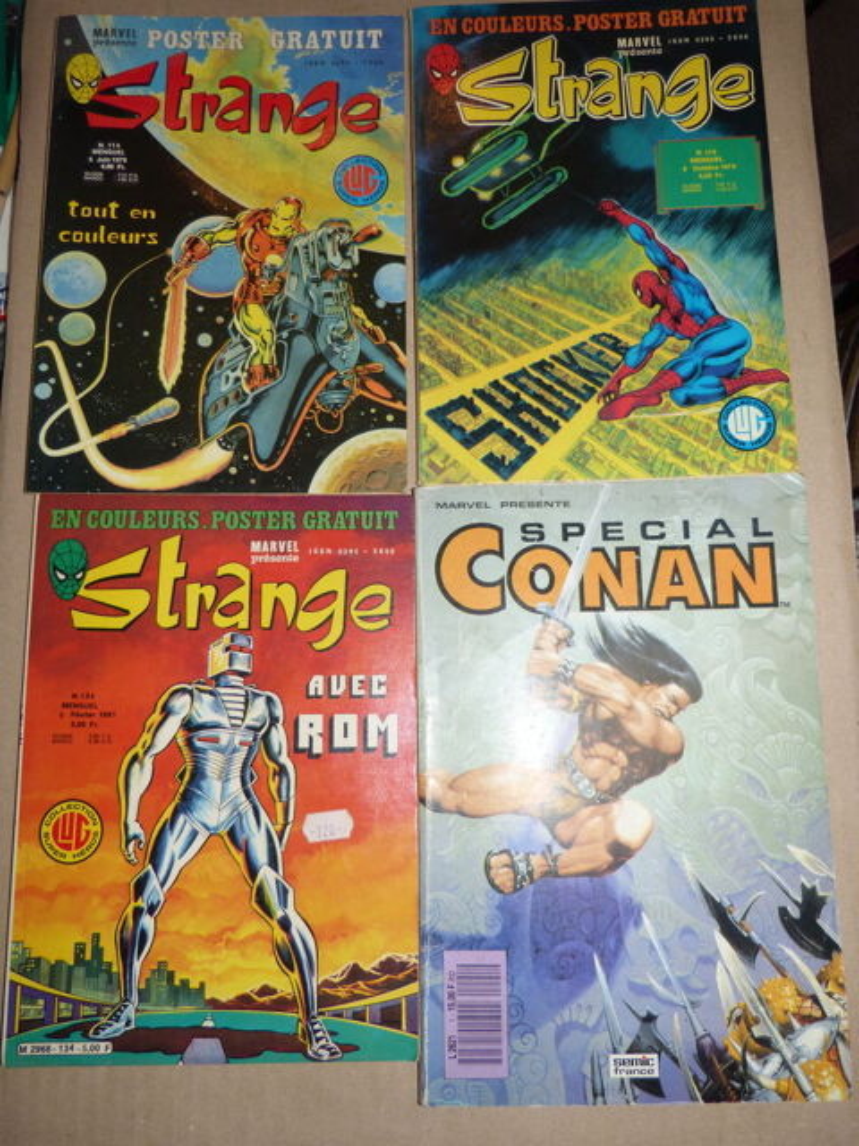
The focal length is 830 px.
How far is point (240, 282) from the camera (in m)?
0.41
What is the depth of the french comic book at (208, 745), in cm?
37.8
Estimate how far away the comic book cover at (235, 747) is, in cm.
37.8
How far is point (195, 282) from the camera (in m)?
0.41
